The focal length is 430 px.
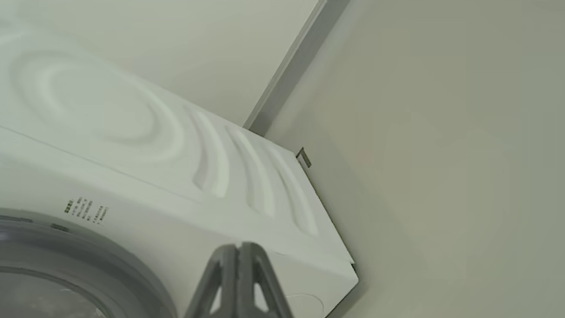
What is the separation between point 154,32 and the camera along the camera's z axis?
105.3cm

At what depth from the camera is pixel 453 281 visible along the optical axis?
58.3cm

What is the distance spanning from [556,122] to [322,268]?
0.353 metres

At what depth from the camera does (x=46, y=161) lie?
46.8 centimetres

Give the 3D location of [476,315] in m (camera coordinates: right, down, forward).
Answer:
(0.238, 0.193, 0.533)

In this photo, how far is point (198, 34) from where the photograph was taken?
1080 mm

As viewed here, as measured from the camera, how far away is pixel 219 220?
57.2cm

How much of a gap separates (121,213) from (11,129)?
0.510 feet

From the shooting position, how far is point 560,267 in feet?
1.575

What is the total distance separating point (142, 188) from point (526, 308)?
1.529 ft

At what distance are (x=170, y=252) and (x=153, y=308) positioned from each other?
3.37 inches

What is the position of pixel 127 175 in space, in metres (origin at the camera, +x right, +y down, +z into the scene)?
(-0.194, 0.020, 0.527)

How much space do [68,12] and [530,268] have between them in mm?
1000

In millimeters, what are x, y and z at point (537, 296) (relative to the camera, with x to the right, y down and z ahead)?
(281, 152, 485)

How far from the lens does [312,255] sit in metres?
0.639

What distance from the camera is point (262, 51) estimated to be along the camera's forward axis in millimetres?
1137

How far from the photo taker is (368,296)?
2.308ft

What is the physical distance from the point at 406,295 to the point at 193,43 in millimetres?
777
